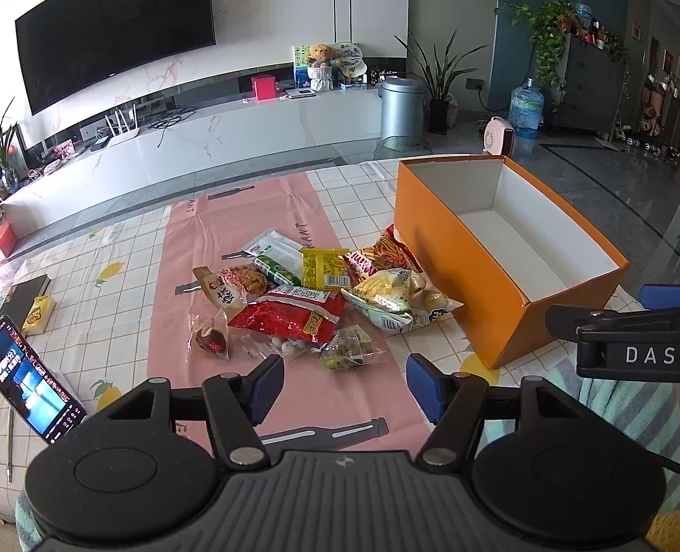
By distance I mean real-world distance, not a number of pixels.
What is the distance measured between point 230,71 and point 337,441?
197.2 centimetres

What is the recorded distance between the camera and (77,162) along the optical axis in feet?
4.318

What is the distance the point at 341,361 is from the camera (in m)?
0.314

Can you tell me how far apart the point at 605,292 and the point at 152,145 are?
192.2 centimetres

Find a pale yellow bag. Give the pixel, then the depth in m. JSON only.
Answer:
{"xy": [396, 301], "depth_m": 0.336}

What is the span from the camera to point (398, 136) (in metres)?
1.745

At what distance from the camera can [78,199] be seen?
4.742ft

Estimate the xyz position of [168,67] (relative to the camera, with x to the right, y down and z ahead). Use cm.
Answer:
(-98.0, -119.5, 140.5)

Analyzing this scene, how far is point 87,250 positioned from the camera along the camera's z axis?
531 mm

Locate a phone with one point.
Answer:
(36, 380)

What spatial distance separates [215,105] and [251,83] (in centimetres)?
26.4

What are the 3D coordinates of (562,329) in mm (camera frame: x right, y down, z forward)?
(119, 28, 145)

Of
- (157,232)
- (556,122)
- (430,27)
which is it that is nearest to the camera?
(157,232)

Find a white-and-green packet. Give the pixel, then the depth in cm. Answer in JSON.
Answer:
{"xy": [273, 246], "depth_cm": 49.2}

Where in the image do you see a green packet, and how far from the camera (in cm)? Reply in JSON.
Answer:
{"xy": [277, 270], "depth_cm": 42.7}

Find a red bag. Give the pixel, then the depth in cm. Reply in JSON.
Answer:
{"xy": [291, 316], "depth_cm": 34.6}

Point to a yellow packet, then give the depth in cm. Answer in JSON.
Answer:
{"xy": [321, 268], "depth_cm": 43.8}

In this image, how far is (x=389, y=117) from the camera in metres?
1.696

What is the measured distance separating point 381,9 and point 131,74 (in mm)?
1549

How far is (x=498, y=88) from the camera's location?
6.971 ft

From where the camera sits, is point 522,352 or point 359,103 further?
point 359,103

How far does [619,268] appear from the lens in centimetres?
29.3

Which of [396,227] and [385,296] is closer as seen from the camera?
[385,296]
